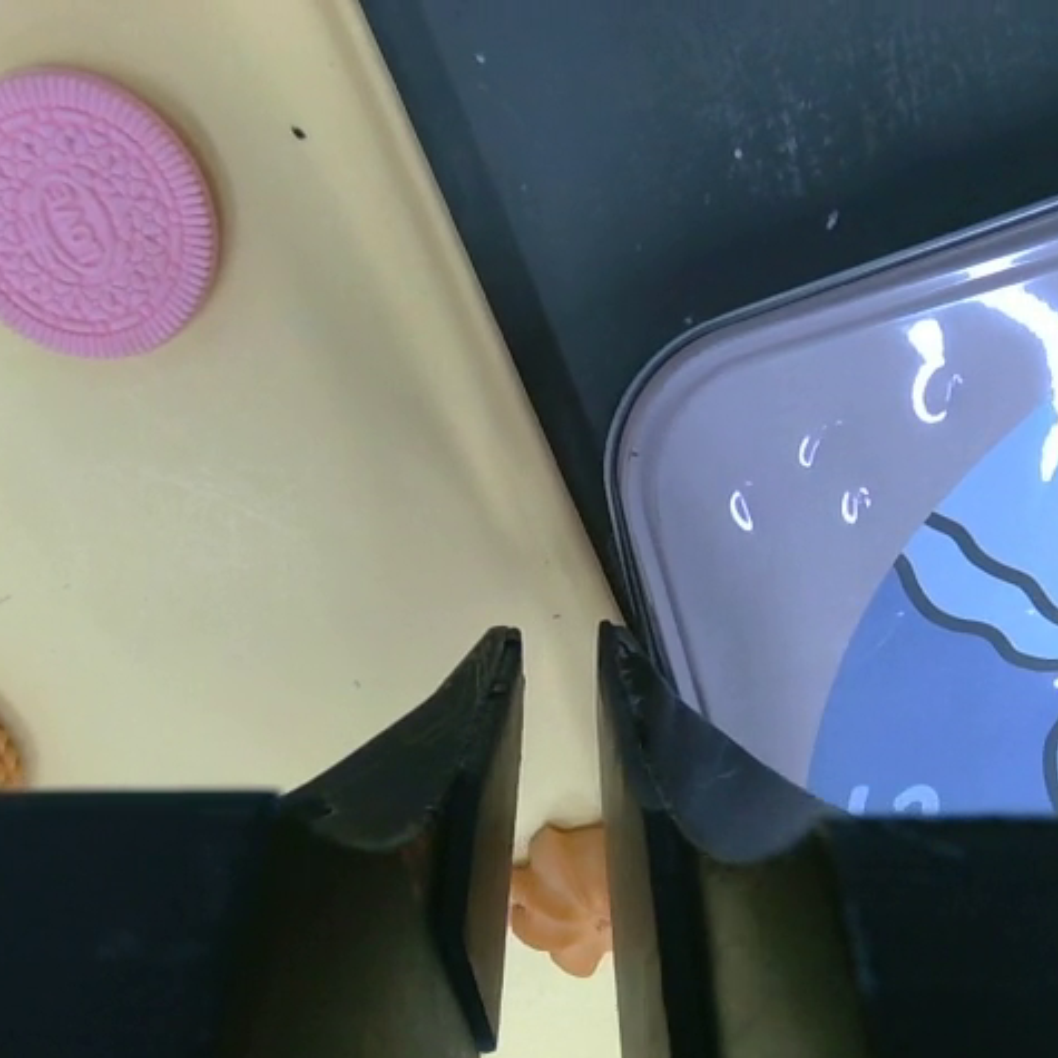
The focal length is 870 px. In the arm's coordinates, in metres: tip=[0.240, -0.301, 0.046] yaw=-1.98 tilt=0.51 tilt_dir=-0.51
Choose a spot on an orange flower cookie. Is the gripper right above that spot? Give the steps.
Orange flower cookie: at (573, 903)
Where the gripper would land: (550, 588)
Gap right in the picture ≈ 0.005 m
Gap up in the picture ≈ -0.076 m
Picture right, in the arm's axes = (cos(yaw), sin(yaw)) = (cos(-1.98), sin(-1.98)) = (-0.398, -0.917)
Picture up, in the arm's axes = (-sin(yaw), cos(yaw)) = (0.917, -0.398)
Move = gap right × picture right + gap up × picture up = 0.005 × (-0.398, -0.917) + (-0.076) × (0.917, -0.398) = (-0.072, 0.026) m
Target = tip + move = (0.240, -0.301) + (-0.072, 0.026) = (0.168, -0.275) m
Distance to move = √((-0.072)² + 0.026²) = 0.077 m
Lined up (within 0.02 m)? 0.077 ≥ 0.02, so no
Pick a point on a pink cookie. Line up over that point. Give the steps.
Pink cookie: at (79, 212)
Where the gripper would land: (550, 588)
Gap right in the picture ≈ -0.074 m
Gap up in the picture ≈ 0.071 m
Picture right, in the arm's axes = (cos(yaw), sin(yaw)) = (cos(-1.98), sin(-1.98)) = (-0.398, -0.917)
Picture up, in the arm's axes = (-sin(yaw), cos(yaw)) = (0.917, -0.398)
Move = gap right × picture right + gap up × picture up = -0.074 × (-0.398, -0.917) + 0.071 × (0.917, -0.398) = (0.095, 0.040) m
Target = tip + move = (0.240, -0.301) + (0.095, 0.040) = (0.335, -0.261) m
Distance to move = √(0.095² + 0.040²) = 0.103 m
Lined up already (within 0.02 m)? 0.103 ≥ 0.02, so no
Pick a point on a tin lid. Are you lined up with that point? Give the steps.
Tin lid: at (985, 513)
Where the gripper would land: (550, 588)
Gap right in the picture ≈ 0.079 m
Gap up in the picture ≈ 0.018 m
Picture right, in the arm's axes = (cos(yaw), sin(yaw)) = (cos(-1.98), sin(-1.98)) = (-0.398, -0.917)
Picture up, in the arm's axes = (-sin(yaw), cos(yaw)) = (0.917, -0.398)
Move = gap right × picture right + gap up × picture up = 0.079 × (-0.398, -0.917) + 0.018 × (0.917, -0.398) = (-0.015, -0.080) m
Target = tip + move = (0.240, -0.301) + (-0.015, -0.080) = (0.225, -0.381) m
Distance to move = √((-0.015)² + (-0.080)²) = 0.081 m
Lined up (within 0.02 m)? 0.081 ≥ 0.02, so no
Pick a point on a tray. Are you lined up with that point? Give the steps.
Tray: at (230, 513)
Where the gripper would land: (550, 588)
Gap right in the picture ≈ -0.060 m
Gap up in the picture ≈ 0.018 m
Picture right, in the arm's axes = (cos(yaw), sin(yaw)) = (cos(-1.98), sin(-1.98)) = (-0.398, -0.917)
Picture up, in the arm's axes = (-sin(yaw), cos(yaw)) = (0.917, -0.398)
Move = gap right × picture right + gap up × picture up = -0.060 × (-0.398, -0.917) + 0.018 × (0.917, -0.398) = (0.040, 0.048) m
Target = tip + move = (0.240, -0.301) + (0.040, 0.048) = (0.280, -0.253) m
Distance to move = √(0.040² + 0.048²) = 0.062 m
Lined up (within 0.02 m)? 0.062 ≥ 0.02, so no
